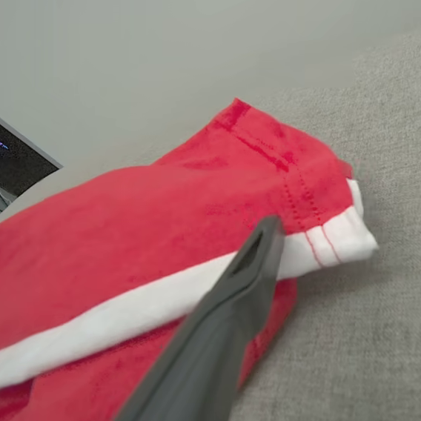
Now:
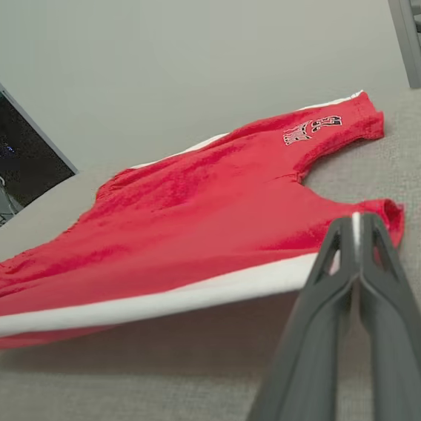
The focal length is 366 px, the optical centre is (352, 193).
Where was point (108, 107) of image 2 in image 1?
[76, 90]
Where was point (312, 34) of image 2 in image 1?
out of view
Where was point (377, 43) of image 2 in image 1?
out of view
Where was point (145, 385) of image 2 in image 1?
out of view
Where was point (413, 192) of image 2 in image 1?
out of view
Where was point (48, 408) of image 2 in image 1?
out of view
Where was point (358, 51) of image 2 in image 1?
out of view
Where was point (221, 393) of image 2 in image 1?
out of view
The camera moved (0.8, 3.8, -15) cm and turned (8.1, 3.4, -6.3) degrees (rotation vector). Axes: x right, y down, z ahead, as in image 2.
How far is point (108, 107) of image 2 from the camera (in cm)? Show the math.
In image 1: (76, 90)
Lens distortion: too large to triangulate
Estimated depth ≈ 86.2 cm
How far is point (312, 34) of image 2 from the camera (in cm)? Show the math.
In image 1: out of view, so can't triangulate
Estimated depth ≈ 68.3 cm
